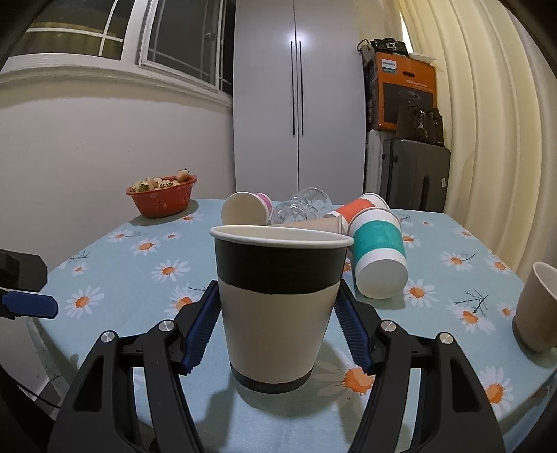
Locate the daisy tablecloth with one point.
column 139, row 279
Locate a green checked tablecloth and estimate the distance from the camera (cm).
No green checked tablecloth visible.
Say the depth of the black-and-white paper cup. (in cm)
9 cm.
